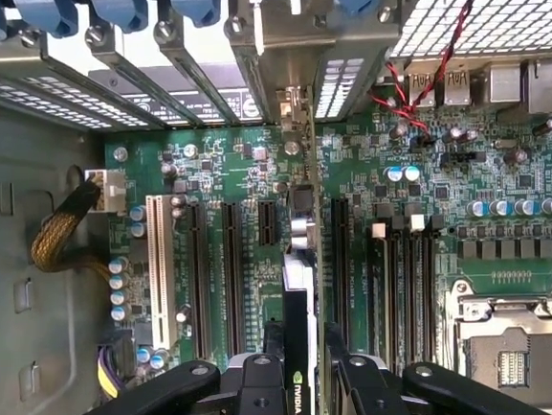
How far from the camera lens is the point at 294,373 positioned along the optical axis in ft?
0.435

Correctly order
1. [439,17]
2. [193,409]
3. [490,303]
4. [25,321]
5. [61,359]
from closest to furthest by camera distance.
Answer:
[193,409], [439,17], [25,321], [61,359], [490,303]

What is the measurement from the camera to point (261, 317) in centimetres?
21.6

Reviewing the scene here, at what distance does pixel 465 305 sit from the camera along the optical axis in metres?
0.208

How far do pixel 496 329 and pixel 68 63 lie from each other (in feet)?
0.767

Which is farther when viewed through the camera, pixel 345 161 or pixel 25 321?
pixel 345 161

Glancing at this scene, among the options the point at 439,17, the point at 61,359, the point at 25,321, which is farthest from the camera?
the point at 61,359

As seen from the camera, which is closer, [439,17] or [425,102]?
[439,17]

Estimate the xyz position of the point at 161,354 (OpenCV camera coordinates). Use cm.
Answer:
(-6.7, 8.5, 21.6)

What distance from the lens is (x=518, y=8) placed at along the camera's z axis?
0.133 metres

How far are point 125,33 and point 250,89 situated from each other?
0.057m

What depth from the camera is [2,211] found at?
0.153 m

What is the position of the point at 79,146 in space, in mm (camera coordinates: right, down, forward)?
(-108, -34, 208)

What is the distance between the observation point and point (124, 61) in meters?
0.119

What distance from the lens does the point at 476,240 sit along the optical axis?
20.9 centimetres

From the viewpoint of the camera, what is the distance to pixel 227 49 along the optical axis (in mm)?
116

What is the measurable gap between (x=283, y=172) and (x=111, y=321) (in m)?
0.134

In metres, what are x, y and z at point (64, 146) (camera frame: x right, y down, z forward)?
(-0.109, -0.032, 0.194)

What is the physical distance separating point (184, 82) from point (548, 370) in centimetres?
24.1

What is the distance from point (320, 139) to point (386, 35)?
0.108 metres

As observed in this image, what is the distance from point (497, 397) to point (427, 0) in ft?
0.385

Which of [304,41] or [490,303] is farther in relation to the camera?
[490,303]

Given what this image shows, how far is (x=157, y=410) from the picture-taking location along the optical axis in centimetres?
8.6
